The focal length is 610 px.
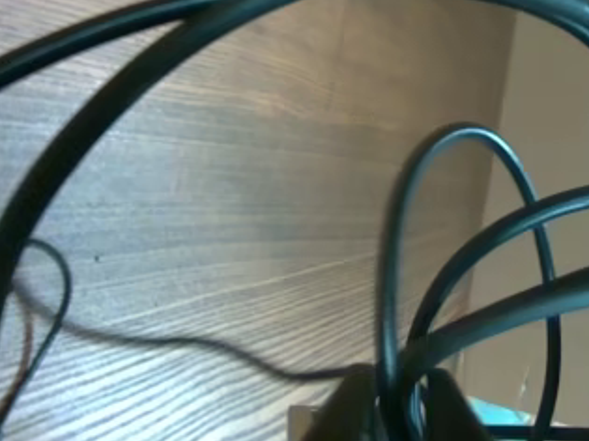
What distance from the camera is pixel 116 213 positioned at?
0.33 meters

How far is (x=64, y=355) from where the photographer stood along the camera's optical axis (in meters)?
0.33

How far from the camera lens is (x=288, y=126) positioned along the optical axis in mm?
432

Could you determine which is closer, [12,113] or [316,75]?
[12,113]

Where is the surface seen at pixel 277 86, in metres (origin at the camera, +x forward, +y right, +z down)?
(0.413, -0.010, -0.090)

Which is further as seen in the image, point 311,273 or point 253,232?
point 311,273

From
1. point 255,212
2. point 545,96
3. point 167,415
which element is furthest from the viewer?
point 545,96

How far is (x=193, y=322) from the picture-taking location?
396 millimetres

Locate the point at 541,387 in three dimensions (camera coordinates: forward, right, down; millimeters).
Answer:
(844, 356, 244)

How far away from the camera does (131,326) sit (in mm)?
356

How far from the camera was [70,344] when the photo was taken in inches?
12.79

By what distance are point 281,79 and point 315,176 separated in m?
0.09

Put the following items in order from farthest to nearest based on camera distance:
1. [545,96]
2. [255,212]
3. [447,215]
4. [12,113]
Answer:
[545,96] > [447,215] > [255,212] > [12,113]

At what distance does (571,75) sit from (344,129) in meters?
0.45

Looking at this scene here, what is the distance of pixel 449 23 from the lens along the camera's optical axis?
62.3cm

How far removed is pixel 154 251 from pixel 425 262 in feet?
1.40

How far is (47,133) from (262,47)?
0.15 metres

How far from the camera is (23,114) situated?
27.8 cm

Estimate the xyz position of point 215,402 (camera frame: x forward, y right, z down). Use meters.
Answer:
(0.435, -0.050, 0.123)

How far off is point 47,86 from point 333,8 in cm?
23.2

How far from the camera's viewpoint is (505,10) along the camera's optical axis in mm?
767

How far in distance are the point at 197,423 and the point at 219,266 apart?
0.11 meters

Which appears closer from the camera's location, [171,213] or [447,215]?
[171,213]
